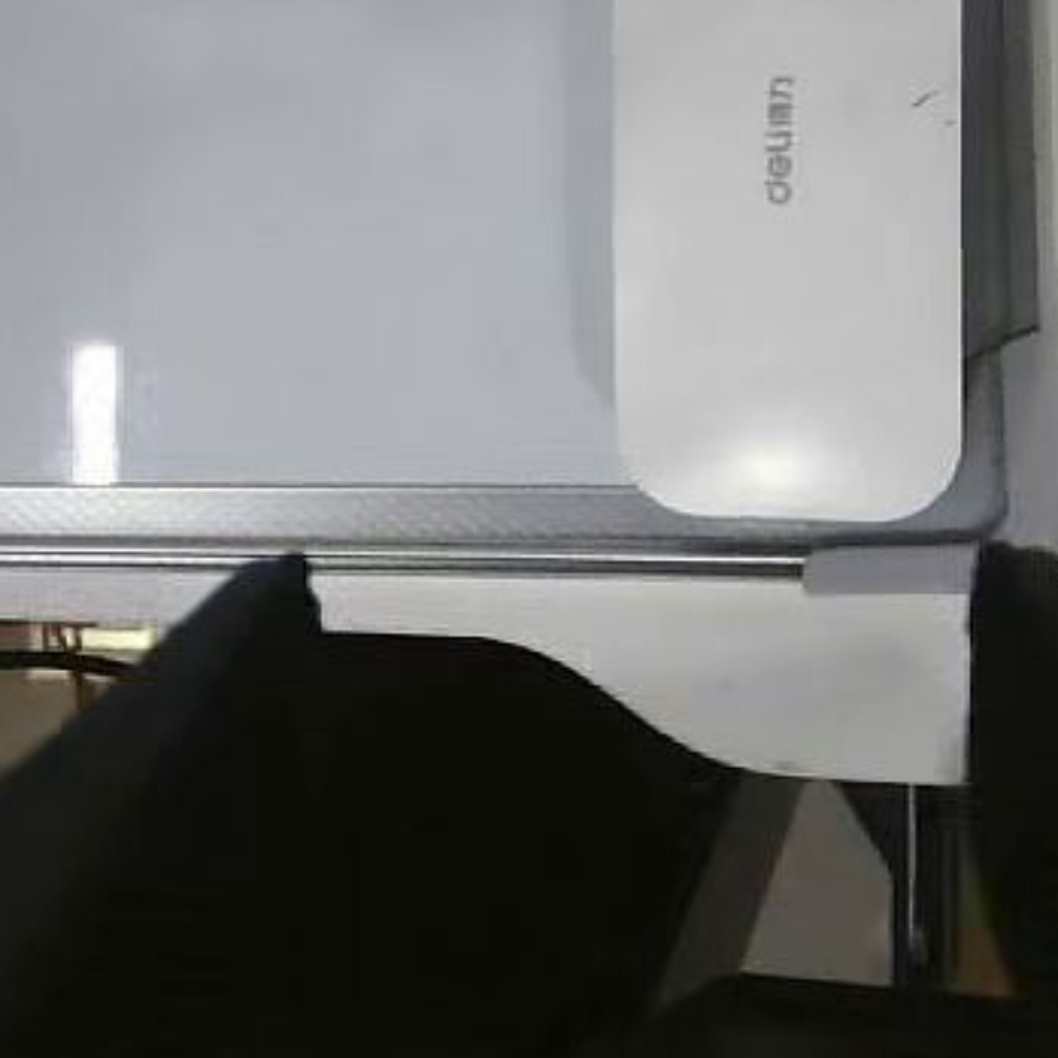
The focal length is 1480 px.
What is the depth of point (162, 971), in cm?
8.5
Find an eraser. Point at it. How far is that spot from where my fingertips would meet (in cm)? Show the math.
Where the fingertips would meet: pixel (635, 650), depth ≈ 12.1 cm
Eraser: pixel (789, 156), depth ≈ 25.3 cm
Forward = object depth - fingertip depth = 25.3 - 12.1 = 13.2 cm
Right of the fingertips ≈ 2.5 cm
Down from the fingertips ≈ -5.6 cm
Total distance = sqrt(forward^2 + right^2 + down^2) = sqrt(13.2^2 + 2.5^2 + (-5.6)^2) = 14.6 cm
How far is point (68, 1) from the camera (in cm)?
32.2
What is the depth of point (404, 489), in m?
0.30
